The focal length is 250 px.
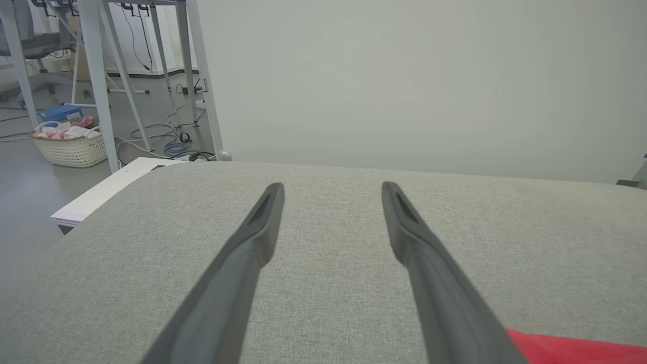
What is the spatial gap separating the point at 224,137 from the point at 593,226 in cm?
82.1

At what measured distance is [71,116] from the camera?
1188mm

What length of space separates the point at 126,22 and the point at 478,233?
10.883 feet

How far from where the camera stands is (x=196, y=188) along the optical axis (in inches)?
15.41

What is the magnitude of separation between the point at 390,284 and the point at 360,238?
67 mm

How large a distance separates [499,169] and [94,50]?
1.33m

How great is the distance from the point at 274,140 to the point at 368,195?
414 millimetres

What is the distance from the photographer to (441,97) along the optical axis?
586 mm

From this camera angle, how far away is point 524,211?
365mm

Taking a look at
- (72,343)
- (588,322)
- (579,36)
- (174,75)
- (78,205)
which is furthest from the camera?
(174,75)

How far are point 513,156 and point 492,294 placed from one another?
1.770ft

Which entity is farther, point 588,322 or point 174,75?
point 174,75

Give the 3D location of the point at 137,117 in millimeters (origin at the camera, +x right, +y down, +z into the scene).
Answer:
(-912, -278, 1184)

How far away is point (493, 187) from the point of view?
17.12 inches

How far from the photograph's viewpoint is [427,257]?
0.07 meters

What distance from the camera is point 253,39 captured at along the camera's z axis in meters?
0.58

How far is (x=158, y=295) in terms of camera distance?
23.4cm

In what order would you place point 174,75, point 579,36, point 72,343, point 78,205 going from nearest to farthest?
point 72,343 → point 579,36 → point 78,205 → point 174,75

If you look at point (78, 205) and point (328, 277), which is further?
point (78, 205)

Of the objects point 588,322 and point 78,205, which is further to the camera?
point 78,205

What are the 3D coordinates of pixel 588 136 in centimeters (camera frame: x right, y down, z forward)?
(65.9, -9.3, 58.3)

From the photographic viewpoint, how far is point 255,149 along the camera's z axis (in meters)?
0.74

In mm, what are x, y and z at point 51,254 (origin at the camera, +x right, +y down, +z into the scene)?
(-329, 98, 279)
